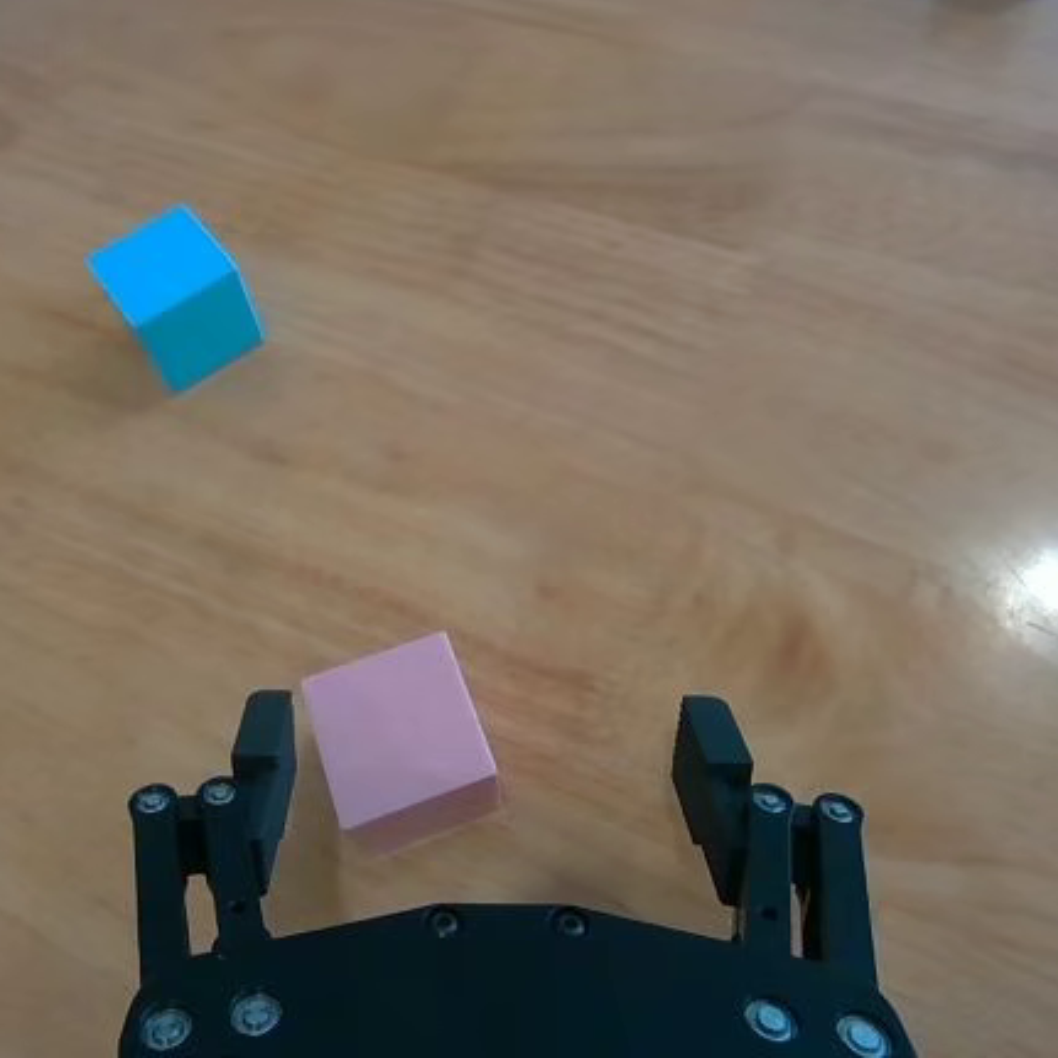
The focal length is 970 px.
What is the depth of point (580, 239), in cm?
27.7
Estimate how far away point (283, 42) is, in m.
0.34
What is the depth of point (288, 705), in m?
0.17
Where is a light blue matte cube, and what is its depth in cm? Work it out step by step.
Location: (168, 273)
Edges: (138, 230), (228, 365)
Apparent size = sqrt((228 - 138)^2 + (365 - 230)^2) = 162 px
Physical size: about 4.2 cm
Depth = focal length * physical size / apparent size = 970 * 4.2 / 162 = 25.1 cm
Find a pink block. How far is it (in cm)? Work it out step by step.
Location: (401, 740)
Edges: (369, 658), (432, 834)
Apparent size = sqrt((432 - 369)^2 + (834 - 658)^2) = 187 px
Physical size: about 3.7 cm
Depth = focal length * physical size / apparent size = 970 * 3.7 / 187 = 19.2 cm
